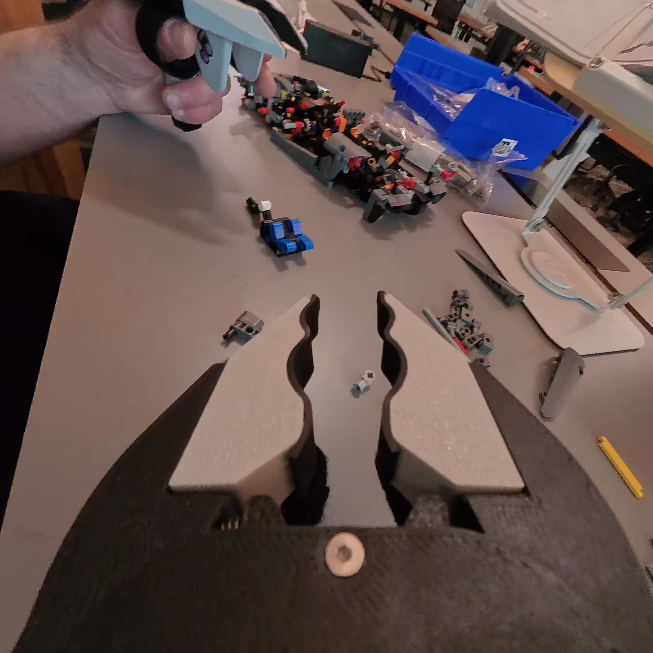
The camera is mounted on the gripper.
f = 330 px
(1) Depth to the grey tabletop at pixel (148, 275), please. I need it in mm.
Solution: 223 mm.
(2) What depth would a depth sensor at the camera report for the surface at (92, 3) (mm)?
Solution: 252 mm.
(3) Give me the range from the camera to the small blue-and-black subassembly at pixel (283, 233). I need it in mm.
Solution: 264 mm.
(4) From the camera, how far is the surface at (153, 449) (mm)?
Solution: 71 mm.
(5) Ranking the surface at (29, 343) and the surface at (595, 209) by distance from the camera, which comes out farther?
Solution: The surface at (595, 209).
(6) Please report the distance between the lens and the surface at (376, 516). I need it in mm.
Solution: 170 mm.
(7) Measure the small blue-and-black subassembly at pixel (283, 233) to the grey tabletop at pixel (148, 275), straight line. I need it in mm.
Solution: 101 mm.
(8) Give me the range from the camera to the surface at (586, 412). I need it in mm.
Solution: 261 mm.
